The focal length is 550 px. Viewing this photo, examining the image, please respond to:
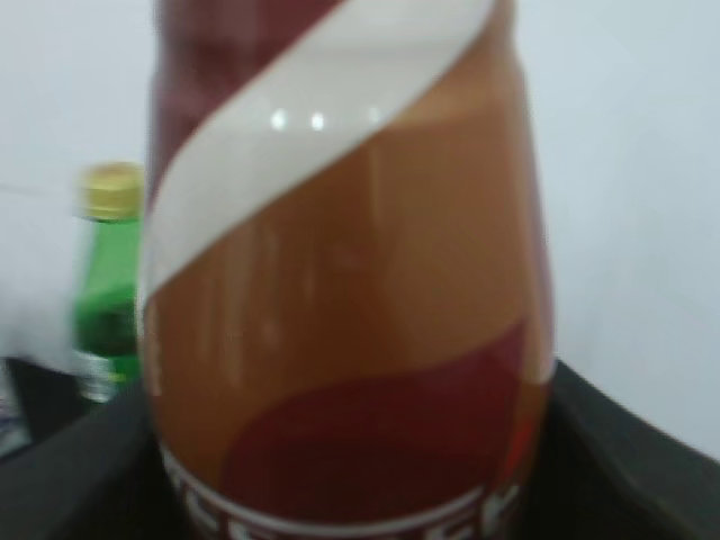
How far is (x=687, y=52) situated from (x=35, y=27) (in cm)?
41.5

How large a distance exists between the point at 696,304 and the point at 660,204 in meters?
0.075

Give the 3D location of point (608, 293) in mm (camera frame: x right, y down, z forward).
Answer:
(168, 30, 379)

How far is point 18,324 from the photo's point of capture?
42.1cm

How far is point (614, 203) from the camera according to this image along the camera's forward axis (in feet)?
1.164

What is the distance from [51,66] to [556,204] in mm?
358

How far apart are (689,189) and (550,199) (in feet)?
0.262

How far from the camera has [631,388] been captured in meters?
0.401

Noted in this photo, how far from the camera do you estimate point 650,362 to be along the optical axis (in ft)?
1.286

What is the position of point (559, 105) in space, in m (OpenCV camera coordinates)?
(0.121, -0.088, 0.340)

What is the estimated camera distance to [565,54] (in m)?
0.328

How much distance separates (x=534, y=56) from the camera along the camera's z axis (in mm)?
332

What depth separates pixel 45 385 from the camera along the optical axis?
371 millimetres

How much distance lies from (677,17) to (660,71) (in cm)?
2.9

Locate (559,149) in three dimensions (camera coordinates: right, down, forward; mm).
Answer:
(124, -63, 349)

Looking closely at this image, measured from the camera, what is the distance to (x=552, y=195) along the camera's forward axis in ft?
1.186

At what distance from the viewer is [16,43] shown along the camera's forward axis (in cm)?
38.8

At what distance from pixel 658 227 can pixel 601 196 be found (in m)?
0.041
